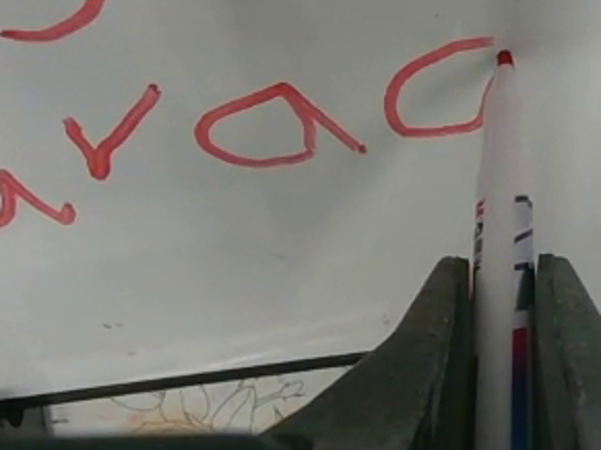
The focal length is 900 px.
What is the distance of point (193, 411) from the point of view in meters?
0.308

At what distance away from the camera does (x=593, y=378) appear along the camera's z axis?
9.0 centimetres

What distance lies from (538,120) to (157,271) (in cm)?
10.4

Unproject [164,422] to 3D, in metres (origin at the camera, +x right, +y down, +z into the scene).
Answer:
(-0.041, 0.063, 0.309)

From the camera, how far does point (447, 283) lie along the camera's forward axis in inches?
5.03

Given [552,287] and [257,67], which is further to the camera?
[257,67]

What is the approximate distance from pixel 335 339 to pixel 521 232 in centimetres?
13.5

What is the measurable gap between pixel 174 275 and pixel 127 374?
54mm

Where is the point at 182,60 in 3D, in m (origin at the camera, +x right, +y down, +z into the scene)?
(-0.022, -0.032, 0.180)

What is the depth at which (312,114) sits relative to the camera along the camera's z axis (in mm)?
191

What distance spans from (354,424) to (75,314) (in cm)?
18.1

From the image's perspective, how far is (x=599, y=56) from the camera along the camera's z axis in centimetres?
17.6

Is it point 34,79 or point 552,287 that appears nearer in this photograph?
point 552,287

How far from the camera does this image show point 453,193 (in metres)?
0.213

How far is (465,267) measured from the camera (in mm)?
138

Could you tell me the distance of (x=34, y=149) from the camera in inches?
7.92

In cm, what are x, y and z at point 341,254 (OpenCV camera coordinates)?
(1.1, 0.8, 23.3)

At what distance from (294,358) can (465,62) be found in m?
0.126

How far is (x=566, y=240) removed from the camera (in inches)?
9.04
